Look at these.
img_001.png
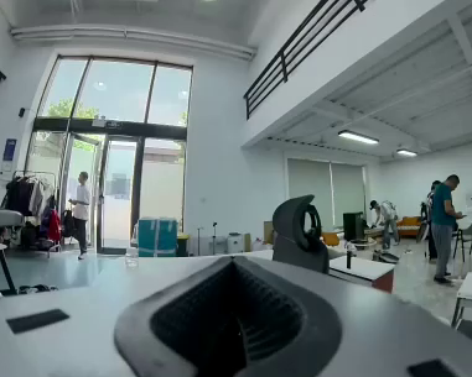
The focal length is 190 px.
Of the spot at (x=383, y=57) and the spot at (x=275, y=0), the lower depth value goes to the spot at (x=383, y=57).
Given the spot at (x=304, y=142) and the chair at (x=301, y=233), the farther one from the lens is the spot at (x=304, y=142).
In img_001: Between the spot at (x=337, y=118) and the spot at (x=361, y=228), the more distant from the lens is the spot at (x=361, y=228).
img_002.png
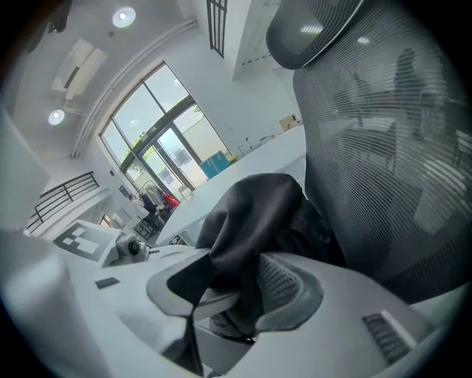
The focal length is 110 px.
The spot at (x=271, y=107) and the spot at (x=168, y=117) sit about 2.89 m from each other.
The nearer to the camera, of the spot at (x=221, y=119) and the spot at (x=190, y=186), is the spot at (x=221, y=119).
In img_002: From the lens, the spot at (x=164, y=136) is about 2.78 m away.
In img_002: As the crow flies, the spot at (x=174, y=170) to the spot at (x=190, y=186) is 0.70 m.
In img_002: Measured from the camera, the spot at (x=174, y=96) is 2.31 m away.
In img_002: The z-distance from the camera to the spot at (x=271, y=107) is 2.54 m.
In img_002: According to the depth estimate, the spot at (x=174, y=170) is 3.23 m from the camera.
